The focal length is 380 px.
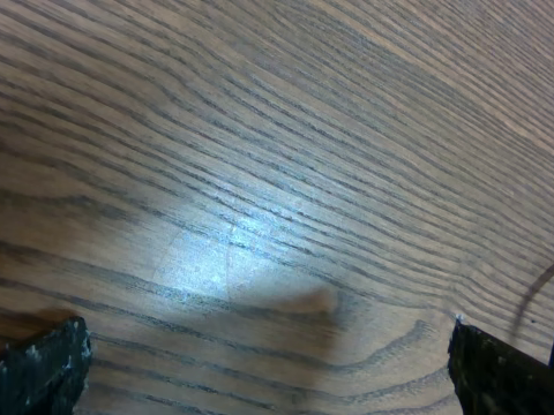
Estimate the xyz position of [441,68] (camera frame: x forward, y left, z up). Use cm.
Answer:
(15.1, -6.6, 5.6)

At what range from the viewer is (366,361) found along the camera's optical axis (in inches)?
5.19

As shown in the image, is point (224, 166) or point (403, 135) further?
point (403, 135)

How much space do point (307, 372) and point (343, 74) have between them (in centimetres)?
10.4

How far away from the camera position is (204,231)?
4.45 inches

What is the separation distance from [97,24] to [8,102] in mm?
32

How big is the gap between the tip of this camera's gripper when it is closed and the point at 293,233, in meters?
0.039

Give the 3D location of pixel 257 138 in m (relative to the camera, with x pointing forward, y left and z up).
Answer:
(0.121, 0.006, 0.022)

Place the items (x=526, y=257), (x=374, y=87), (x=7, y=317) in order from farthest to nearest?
(x=526, y=257), (x=374, y=87), (x=7, y=317)

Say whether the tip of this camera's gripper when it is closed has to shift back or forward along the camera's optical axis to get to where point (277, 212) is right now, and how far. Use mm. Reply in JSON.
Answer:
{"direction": "forward", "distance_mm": 27}

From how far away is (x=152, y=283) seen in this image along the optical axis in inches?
4.22

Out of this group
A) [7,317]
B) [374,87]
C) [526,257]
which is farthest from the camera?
[526,257]

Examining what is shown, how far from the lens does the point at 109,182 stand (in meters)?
0.104

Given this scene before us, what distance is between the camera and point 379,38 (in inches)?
5.52

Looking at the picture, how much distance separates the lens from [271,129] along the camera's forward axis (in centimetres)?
12.3

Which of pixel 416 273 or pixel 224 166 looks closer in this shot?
pixel 224 166

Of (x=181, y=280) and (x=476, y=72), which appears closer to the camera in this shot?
(x=181, y=280)

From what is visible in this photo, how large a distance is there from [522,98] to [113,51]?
168mm

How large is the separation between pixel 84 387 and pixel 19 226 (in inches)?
1.83

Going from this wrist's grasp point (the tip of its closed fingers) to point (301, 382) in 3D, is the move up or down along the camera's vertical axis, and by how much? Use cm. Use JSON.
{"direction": "down", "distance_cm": 2.4}

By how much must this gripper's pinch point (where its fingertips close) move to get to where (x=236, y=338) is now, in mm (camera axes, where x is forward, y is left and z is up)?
(20, 11, -7)

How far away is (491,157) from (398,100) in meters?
0.051

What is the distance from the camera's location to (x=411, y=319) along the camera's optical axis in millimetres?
140

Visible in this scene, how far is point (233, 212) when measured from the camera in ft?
0.383

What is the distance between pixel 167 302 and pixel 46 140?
0.182 feet

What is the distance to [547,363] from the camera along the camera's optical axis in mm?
166

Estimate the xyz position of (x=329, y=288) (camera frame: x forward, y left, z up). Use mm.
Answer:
(128, -18, -28)
